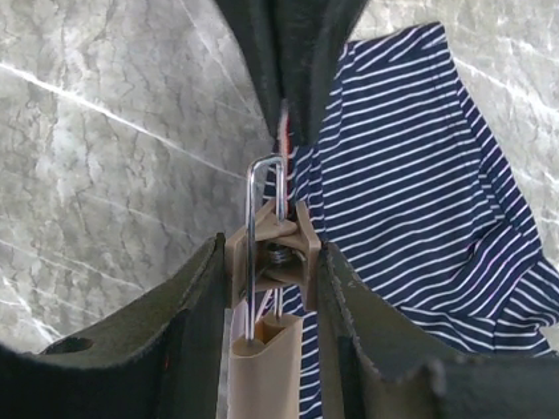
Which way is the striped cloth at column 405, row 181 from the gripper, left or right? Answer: right
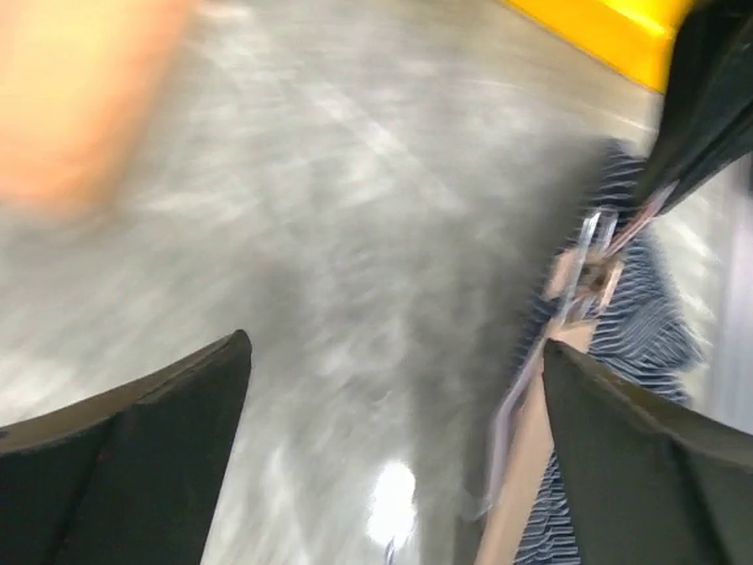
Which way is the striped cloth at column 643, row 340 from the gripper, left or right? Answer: right
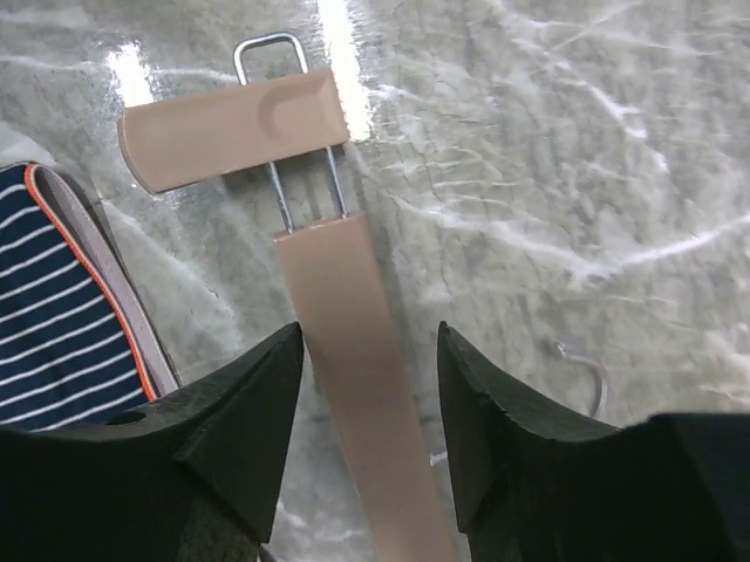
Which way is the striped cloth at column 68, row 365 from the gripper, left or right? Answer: left
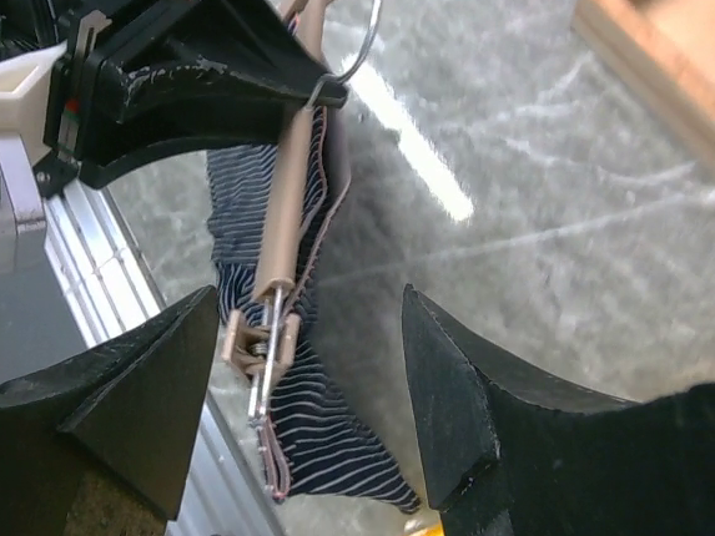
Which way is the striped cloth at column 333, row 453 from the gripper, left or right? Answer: right
